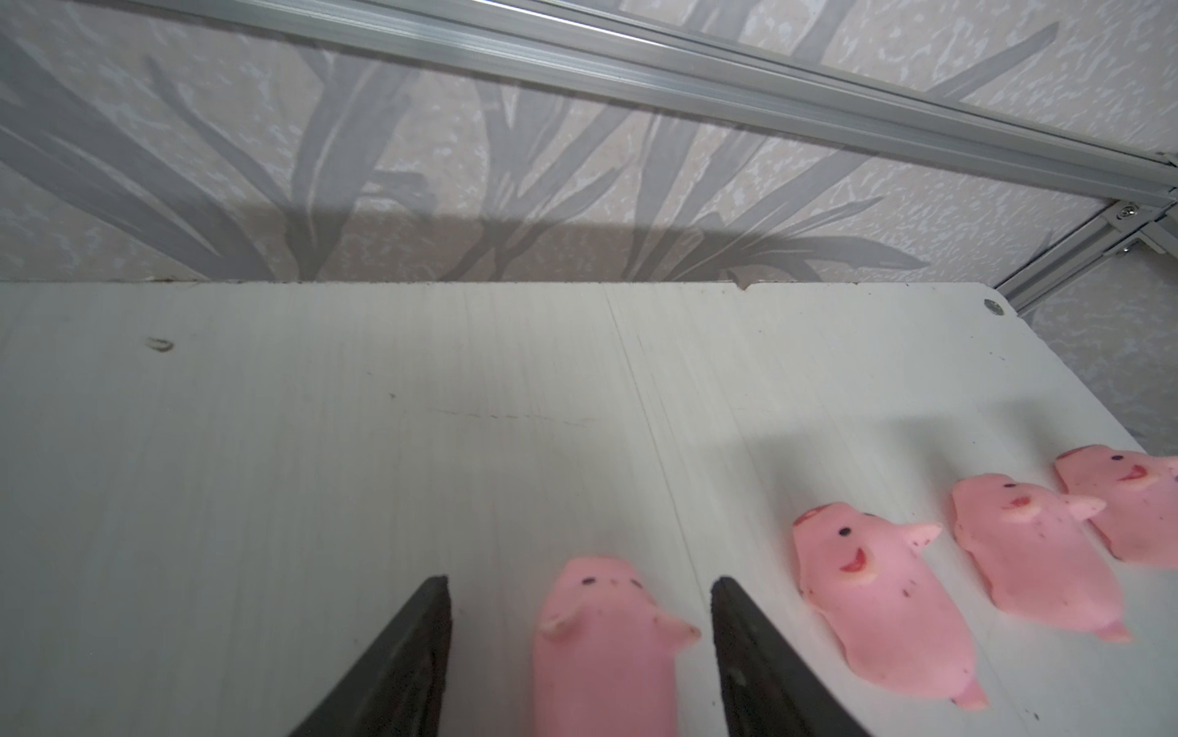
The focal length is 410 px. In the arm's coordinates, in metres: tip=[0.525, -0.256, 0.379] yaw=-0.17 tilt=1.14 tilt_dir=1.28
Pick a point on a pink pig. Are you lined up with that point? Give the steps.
Pink pig: pixel (599, 643)
Going straight down, the gripper lands at: (586, 599)
Gap right in the picture ≈ 0.001 m
Gap up in the picture ≈ -0.009 m
Picture right, in the arm's axes = (cos(yaw), sin(yaw)) = (cos(-0.17), sin(-0.17)) = (0.986, -0.169)
Picture up, in the arm's axes = (-sin(yaw), cos(yaw)) = (0.169, 0.986)
Move = gap right × picture right + gap up × picture up = 0.001 × (0.986, -0.169) + (-0.009) × (0.169, 0.986) = (-0.001, -0.009) m
Target = tip + move = (0.525, -0.256) + (-0.001, -0.009) = (0.524, -0.265) m
Distance to move = √((-0.001)² + (-0.009)²) = 0.009 m
Lined up (within 0.02 m)? 0.009 < 0.02, so yes
